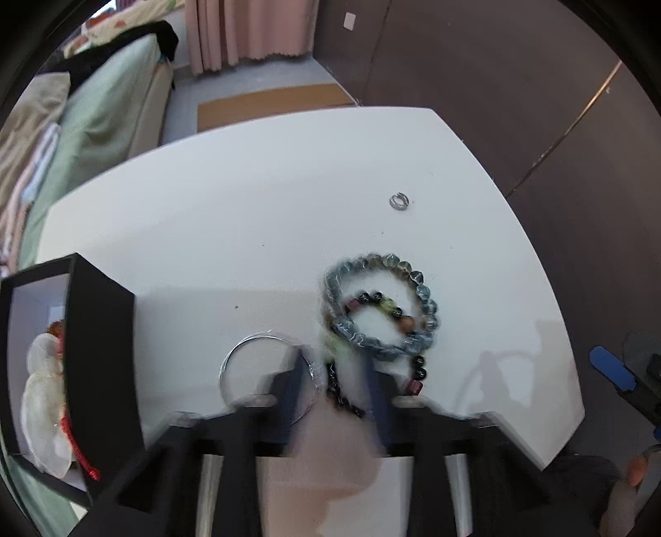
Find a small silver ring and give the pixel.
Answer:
(399,200)

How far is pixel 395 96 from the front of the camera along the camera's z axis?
0.690 meters

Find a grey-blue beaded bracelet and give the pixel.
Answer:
(417, 285)

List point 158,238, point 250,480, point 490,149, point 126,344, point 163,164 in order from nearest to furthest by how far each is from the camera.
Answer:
point 250,480, point 126,344, point 158,238, point 163,164, point 490,149

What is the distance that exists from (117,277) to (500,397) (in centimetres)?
26.3

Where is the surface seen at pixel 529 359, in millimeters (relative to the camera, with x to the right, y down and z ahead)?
(144, 53, 139)

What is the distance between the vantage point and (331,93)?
0.922m

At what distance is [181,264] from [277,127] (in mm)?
137

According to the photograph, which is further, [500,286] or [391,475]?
[500,286]

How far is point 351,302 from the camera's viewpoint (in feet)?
0.450

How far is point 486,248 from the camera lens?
0.540 feet

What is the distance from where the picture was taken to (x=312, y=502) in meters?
0.099

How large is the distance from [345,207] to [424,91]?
730 millimetres

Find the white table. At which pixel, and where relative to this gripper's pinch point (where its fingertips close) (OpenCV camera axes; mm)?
[256,215], offset (-47, -80, 19)

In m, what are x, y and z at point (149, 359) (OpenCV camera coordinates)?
(-0.103, 0.040, 0.112)

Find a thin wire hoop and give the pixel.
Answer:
(248, 345)

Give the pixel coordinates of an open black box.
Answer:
[99,326]

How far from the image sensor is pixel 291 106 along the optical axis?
85.1cm

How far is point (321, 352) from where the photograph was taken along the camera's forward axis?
12.8 centimetres

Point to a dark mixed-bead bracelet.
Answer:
(419, 374)

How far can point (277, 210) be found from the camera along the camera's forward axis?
15.3 cm

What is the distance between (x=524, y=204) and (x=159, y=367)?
66.6cm

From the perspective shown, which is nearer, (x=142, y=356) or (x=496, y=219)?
(x=142, y=356)
